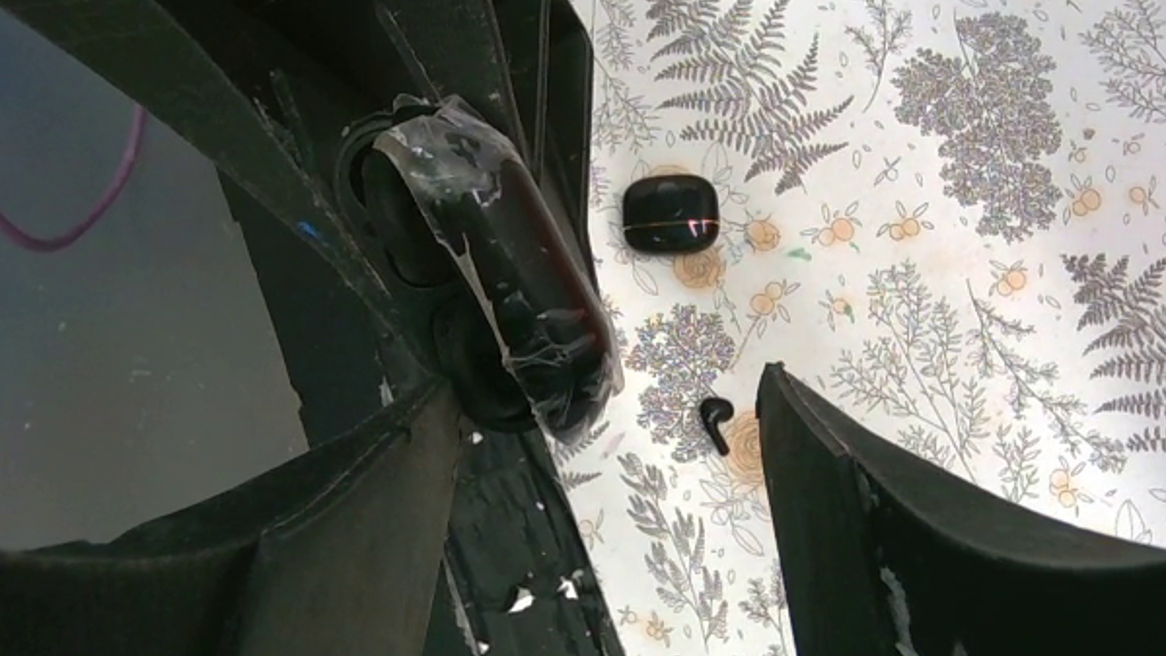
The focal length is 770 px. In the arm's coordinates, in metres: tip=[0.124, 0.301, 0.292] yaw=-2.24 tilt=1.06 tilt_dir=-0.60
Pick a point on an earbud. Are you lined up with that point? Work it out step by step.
Earbud: pixel (715, 411)
Where the gripper would land if it went straight down: (610, 387)
Gap right in the picture ≈ 0.020 m
Gap up in the picture ≈ 0.003 m
Picture right, in the arm's axes = (cos(yaw), sin(yaw)) = (cos(-2.24), sin(-2.24)) = (-0.620, -0.784)
Picture up, in the arm's axes = (-sin(yaw), cos(yaw)) = (0.784, -0.620)
Move = gap right × picture right + gap up × picture up = 0.020 × (-0.620, -0.784) + 0.003 × (0.784, -0.620) = (-0.010, -0.018) m
New position = tip + move = (0.124, 0.301) + (-0.010, -0.018) = (0.114, 0.283) m
Length of the move = √((-0.010)² + (-0.018)²) = 0.021 m
Lined up (within 0.02 m)? 0.021 ≥ 0.02, so no
